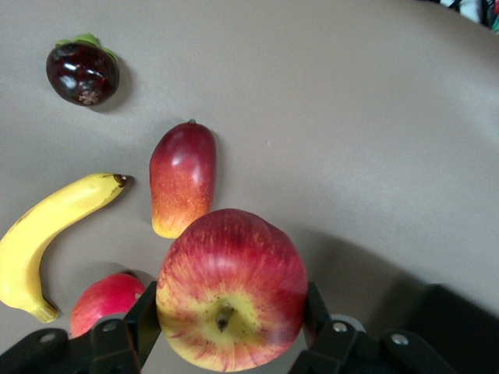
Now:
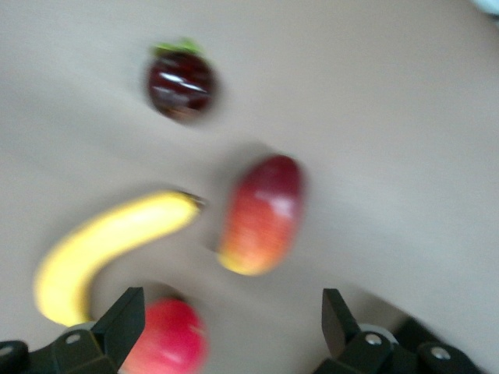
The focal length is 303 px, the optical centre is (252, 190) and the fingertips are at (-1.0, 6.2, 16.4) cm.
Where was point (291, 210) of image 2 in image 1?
[200, 169]
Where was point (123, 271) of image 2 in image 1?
[71, 254]
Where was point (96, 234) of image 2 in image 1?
[32, 219]
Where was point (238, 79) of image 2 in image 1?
[145, 63]
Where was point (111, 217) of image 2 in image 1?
[45, 202]
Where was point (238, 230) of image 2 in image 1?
[157, 196]
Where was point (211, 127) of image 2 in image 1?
[128, 110]
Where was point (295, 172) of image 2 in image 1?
[201, 135]
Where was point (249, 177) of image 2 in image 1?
[159, 147]
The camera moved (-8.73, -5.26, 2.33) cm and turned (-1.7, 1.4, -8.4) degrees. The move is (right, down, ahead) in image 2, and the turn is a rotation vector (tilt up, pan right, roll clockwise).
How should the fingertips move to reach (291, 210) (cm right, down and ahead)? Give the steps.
Match in image 1: (200, 169)
Lens distortion: small
With the camera's turn undone = (200, 169) rotated by (1.7, -1.4, 8.4) degrees = (197, 152)
Parallax in x = 197 - 291 = -94 px
Pixels from centre = 197 - 252 = -55 px
Depth = (focal length * move right - pixels from centre * move ahead) / parallax = (303 * (-8.73) - (-55) * 2.33) / (-94) = (-2645.19 - (-128.15)) / (-94) = -2517.04 / (-94) = 26.8 cm
Right of the camera = (x - centre x) * depth / focal length = (291 - 252) * 26.8 / 303 = 3.4 cm
Down from the camera = (y - centre y) * depth / focal length = (210 - 190) * 26.8 / 303 = 1.8 cm
Offset = (right, down, depth) - fingertips = (3.4, 1.8, 26.8) - (-1.0, 6.2, 16.4) = (4.4, -4.4, 10.4) cm
Would the fingertips close on that exact spot? no
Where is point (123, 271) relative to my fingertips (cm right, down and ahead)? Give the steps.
Match in image 1: (71, 254)
Lens distortion: small
With the camera's turn undone = (71, 254) rotated by (1.7, -1.4, 8.4) degrees = (55, 218)
Parallax in x = 55 - 123 = -68 px
Pixels from centre = 55 - 252 = -197 px
Depth = (focal length * move right - pixels from centre * move ahead) / parallax = (303 * (-8.73) - (-197) * 2.33) / (-68) = (-2645.19 - (-459.01)) / (-68) = -2186.18 / (-68) = 32.1 cm
Right of the camera = (x - centre x) * depth / focal length = (123 - 252) * 32.1 / 303 = -13.7 cm
Down from the camera = (y - centre y) * depth / focal length = (271 - 190) * 32.1 / 303 = 8.6 cm
Offset = (right, down, depth) - fingertips = (-13.7, 8.6, 32.1) - (-1.0, 6.2, 16.4) = (-12.7, 2.4, 15.7) cm
Would the fingertips close on that exact spot? no
